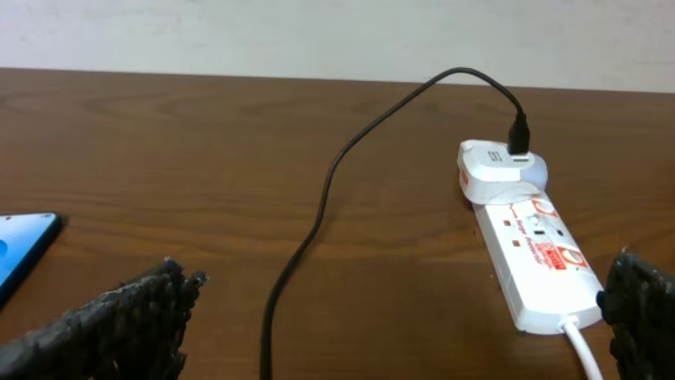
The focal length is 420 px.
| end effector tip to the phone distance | 13.9 inches |
